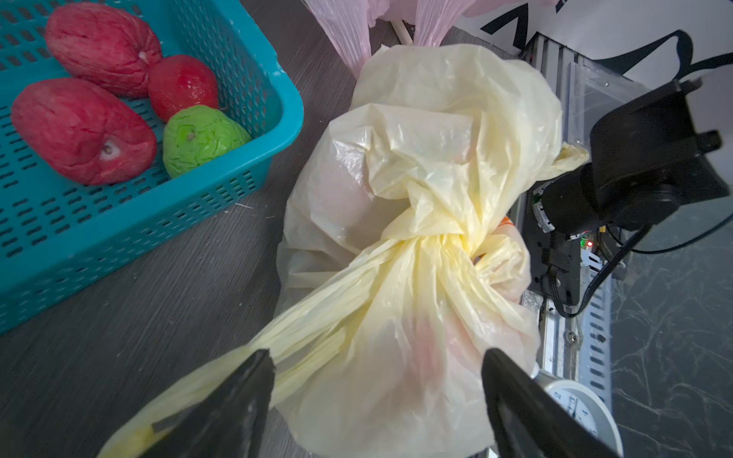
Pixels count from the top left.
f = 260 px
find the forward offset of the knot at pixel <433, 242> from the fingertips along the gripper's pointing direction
It's 42 mm.
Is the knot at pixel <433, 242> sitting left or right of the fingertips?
Right!
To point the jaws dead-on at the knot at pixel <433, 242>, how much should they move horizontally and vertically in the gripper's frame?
Go 29 mm right and 24 mm up.
